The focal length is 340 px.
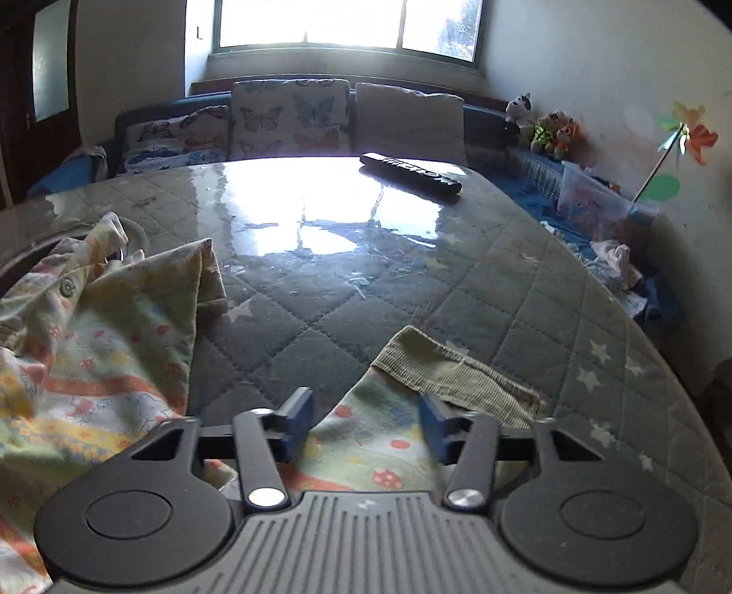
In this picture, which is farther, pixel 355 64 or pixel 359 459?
pixel 355 64

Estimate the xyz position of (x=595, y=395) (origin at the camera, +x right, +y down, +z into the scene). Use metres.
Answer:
(0.152, 0.052, 0.185)

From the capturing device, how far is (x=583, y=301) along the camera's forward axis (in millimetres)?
267

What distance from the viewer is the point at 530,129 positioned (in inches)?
60.36

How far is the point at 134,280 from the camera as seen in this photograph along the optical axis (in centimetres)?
18.9

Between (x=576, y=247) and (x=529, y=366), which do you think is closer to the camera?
(x=529, y=366)

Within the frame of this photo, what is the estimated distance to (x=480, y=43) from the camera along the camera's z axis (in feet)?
6.27

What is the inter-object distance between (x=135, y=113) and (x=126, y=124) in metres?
0.07

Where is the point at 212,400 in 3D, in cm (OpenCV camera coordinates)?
(-8.1, 4.4, 16.2)

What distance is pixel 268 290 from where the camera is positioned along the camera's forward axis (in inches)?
9.23

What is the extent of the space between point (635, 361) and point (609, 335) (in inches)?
1.32

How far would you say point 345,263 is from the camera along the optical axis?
0.881 ft

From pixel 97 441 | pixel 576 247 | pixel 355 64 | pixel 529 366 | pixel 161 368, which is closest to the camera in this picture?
pixel 97 441

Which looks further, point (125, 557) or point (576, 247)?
point (576, 247)

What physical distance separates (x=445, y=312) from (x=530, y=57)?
2274 mm

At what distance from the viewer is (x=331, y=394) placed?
174 mm

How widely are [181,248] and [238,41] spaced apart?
260.3 cm

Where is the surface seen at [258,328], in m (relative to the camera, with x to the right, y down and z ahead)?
(-0.067, 0.007, 0.205)

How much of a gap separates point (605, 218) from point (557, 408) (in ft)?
4.04

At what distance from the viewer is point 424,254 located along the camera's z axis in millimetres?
294

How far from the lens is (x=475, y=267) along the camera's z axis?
0.29 metres

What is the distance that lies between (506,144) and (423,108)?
0.56 metres

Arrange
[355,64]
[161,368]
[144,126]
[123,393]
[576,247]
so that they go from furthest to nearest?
1. [355,64]
2. [144,126]
3. [576,247]
4. [161,368]
5. [123,393]
